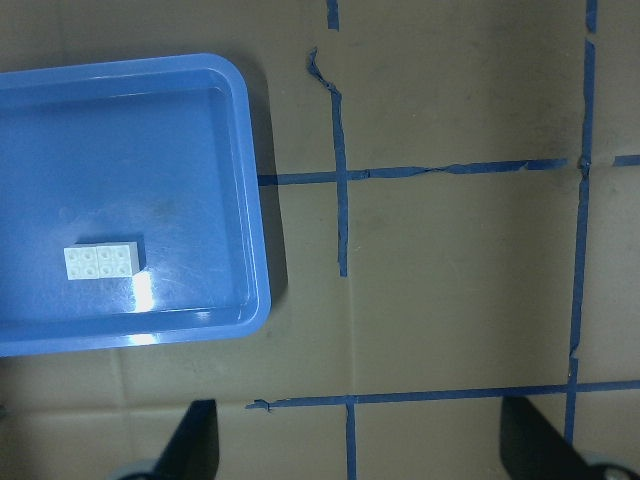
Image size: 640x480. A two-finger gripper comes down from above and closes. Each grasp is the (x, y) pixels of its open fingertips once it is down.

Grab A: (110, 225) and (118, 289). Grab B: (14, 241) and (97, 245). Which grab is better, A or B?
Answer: A

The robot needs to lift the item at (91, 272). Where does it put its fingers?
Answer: [[101, 232], [110, 284]]

